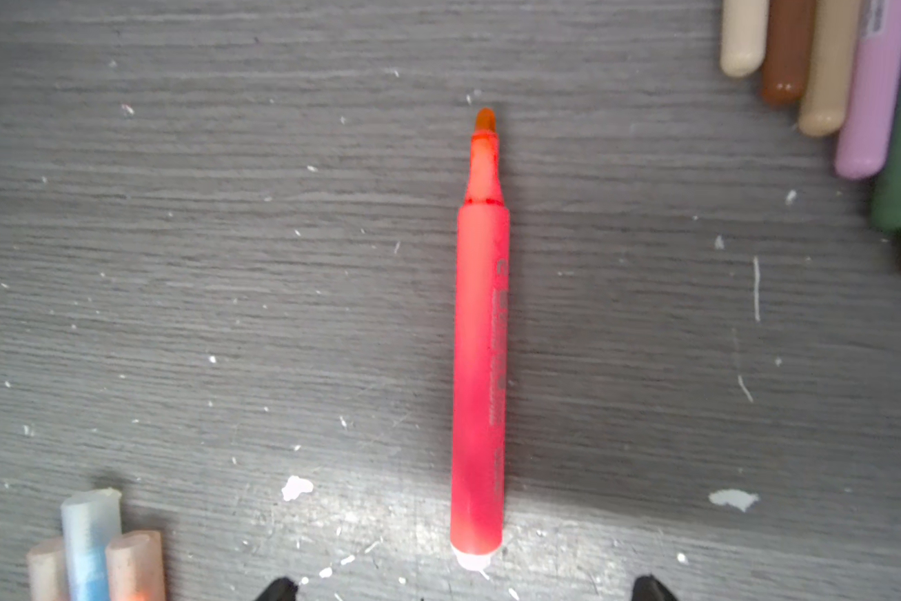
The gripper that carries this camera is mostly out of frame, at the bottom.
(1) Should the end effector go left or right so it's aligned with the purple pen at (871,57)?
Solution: right
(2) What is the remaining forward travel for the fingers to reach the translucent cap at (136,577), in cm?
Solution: 4.2 cm
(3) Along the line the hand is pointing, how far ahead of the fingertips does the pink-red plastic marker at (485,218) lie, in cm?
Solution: 6.3 cm
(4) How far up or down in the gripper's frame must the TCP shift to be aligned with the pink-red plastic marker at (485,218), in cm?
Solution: 5.8 cm up
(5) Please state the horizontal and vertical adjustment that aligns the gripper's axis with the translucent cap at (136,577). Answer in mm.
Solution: 115 mm left and 50 mm down
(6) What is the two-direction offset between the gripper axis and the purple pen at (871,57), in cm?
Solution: 9.5 cm right and 9.4 cm up
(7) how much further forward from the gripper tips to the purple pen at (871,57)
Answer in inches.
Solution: 2.6 in
